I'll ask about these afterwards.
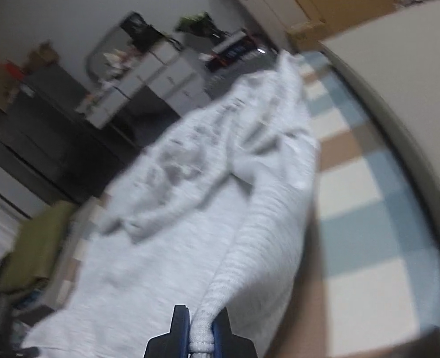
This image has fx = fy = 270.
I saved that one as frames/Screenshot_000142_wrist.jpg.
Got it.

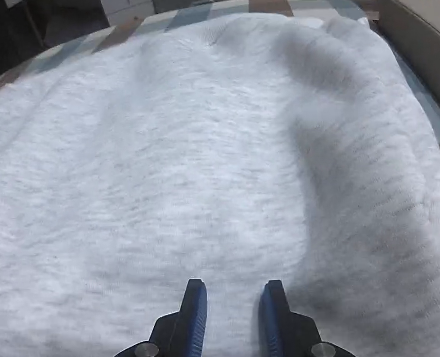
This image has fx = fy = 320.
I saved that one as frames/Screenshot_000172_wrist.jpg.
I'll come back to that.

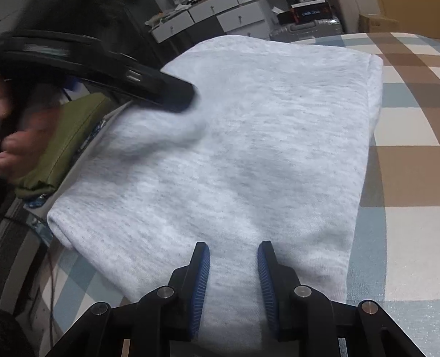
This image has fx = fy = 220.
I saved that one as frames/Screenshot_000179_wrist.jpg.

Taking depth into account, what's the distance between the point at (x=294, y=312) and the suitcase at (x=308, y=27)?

139.4 centimetres

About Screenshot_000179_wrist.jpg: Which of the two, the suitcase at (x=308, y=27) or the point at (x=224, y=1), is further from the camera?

The point at (x=224, y=1)

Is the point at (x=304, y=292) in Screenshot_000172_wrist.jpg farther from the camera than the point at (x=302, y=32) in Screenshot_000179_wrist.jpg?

No

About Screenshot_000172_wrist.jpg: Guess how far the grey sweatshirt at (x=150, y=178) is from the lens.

14.8 centimetres

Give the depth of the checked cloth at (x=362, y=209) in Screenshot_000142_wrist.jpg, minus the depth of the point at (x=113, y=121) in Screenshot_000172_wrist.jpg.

3.3 centimetres

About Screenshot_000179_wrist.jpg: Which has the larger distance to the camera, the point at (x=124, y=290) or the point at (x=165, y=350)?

The point at (x=124, y=290)

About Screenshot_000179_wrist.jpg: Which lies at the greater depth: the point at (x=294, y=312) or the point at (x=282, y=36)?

The point at (x=282, y=36)

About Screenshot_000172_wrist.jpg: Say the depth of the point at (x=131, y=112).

18.6 centimetres

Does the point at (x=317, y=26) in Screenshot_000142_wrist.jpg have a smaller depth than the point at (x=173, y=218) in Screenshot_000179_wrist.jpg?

No

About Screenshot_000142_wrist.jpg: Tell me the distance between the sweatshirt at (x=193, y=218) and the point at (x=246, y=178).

8.7 centimetres

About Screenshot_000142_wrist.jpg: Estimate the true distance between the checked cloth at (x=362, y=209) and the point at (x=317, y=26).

136.3 centimetres

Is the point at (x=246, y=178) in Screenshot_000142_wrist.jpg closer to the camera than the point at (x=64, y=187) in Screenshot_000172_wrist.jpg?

No

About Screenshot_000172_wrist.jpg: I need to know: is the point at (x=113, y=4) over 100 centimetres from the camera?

Yes

